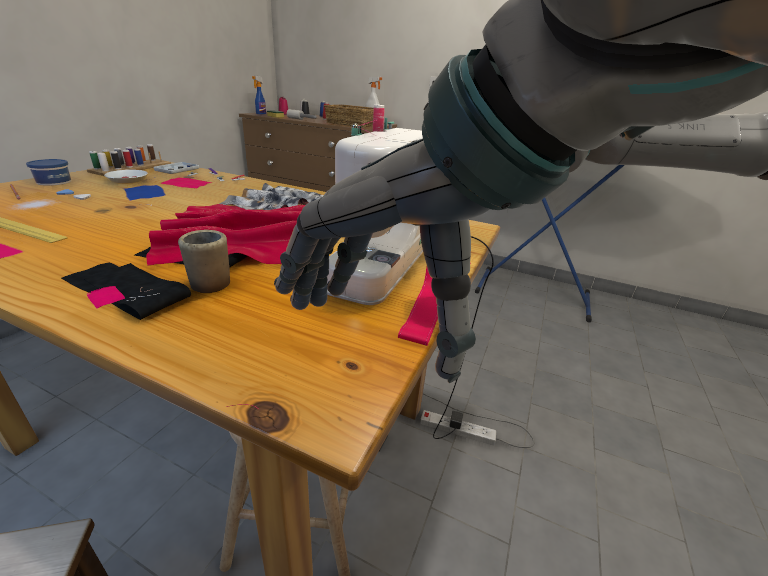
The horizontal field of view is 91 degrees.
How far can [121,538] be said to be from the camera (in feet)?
3.26

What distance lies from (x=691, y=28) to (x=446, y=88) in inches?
2.70

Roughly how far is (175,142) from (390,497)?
2180 mm

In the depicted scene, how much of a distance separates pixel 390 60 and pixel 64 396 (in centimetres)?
242.8

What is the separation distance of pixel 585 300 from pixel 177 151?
99.86 inches

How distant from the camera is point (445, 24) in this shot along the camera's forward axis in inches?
85.81

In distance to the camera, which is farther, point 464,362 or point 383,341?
point 464,362

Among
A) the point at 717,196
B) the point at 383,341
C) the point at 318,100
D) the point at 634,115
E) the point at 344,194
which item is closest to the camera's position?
the point at 634,115

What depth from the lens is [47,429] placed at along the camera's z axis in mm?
1269

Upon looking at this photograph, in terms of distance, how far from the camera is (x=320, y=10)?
2.43 metres

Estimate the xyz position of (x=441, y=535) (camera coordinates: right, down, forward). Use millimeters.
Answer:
(161, 692, 1052)

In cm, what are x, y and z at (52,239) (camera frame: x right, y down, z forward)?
(-70.2, -10.3, 79.7)

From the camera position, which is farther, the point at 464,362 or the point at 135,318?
the point at 464,362

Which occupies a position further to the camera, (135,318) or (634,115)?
(135,318)

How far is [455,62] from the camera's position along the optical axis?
142 mm

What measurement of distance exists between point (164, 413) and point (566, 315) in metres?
2.01

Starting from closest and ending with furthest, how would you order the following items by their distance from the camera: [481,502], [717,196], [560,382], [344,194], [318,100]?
1. [344,194]
2. [481,502]
3. [560,382]
4. [717,196]
5. [318,100]

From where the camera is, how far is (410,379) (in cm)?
49.7

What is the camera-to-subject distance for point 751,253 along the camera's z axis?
2035 millimetres

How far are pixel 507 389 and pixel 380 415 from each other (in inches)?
50.60

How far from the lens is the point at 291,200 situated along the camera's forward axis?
42.56 inches

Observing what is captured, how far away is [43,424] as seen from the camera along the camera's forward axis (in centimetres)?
128.6

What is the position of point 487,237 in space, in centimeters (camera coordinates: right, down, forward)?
(27.1, -13.2, 98.4)
